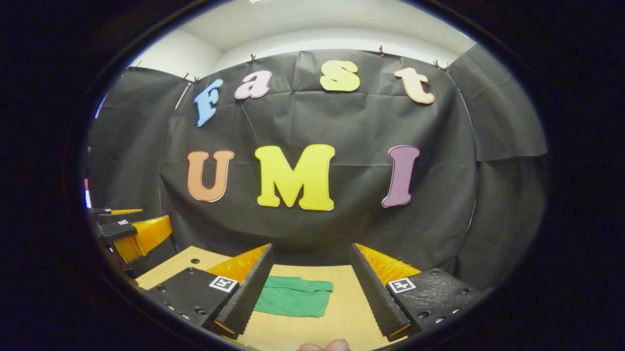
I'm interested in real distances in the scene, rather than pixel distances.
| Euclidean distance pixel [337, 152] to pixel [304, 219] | 360 mm |
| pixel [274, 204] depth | 677 mm |
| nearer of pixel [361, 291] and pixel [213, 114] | pixel [361, 291] |
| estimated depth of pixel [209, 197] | 678 mm |
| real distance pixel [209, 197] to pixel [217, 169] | 169 mm |
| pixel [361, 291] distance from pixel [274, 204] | 581 mm |
